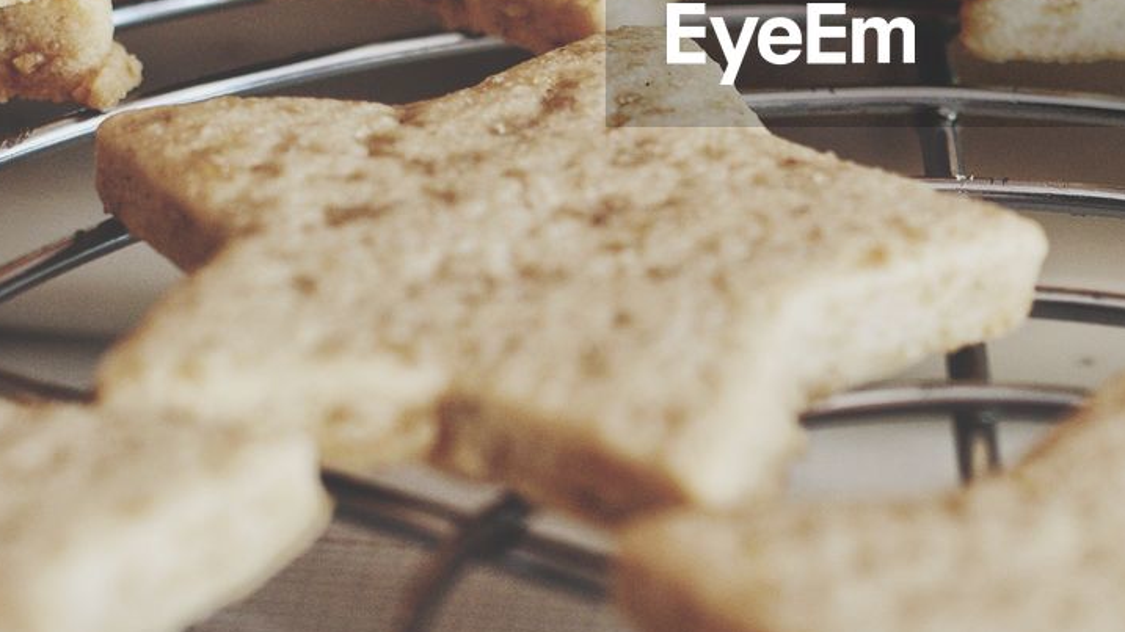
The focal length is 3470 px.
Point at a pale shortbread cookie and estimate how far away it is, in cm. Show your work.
Location: (540, 273)
Endpoints: (105, 201), (1030, 297)
Size in pixels = √((1030 - 105)² + (297 - 201)²) = 930 px
Real size ≈ 6.3 cm
Depth = focal length × real size / size in pixels = 3470 × 6.3 / 930 = 23.5 cm
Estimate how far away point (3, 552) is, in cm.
21.0
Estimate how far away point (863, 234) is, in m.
0.238
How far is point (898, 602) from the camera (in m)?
0.209
